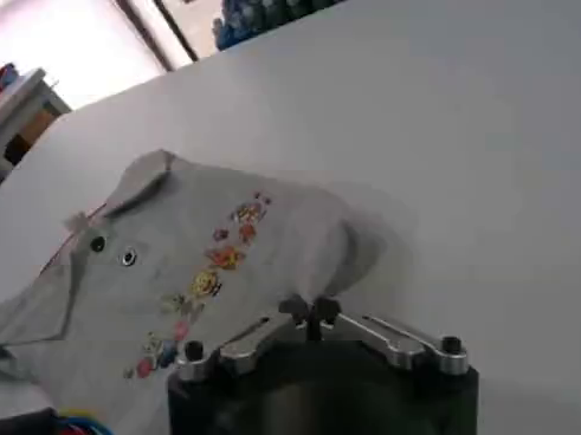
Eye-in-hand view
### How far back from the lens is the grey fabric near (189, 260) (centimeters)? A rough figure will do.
Around 28 centimeters.

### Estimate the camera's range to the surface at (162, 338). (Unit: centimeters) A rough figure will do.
26 centimeters.

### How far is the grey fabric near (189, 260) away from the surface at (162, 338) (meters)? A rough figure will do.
I'd say 0.06 meters.

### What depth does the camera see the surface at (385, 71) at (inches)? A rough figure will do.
Estimated at 14 inches.

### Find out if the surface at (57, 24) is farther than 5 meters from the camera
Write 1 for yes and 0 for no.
0

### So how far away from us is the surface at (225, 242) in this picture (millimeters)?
Approximately 279 millimeters.

